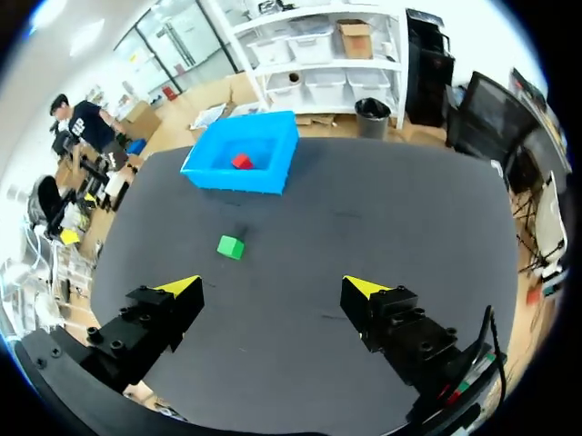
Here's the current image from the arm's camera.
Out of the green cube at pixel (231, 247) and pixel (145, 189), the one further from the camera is pixel (145, 189).
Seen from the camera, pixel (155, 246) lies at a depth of 15.4 inches.
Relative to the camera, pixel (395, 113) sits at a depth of 45.2 inches.
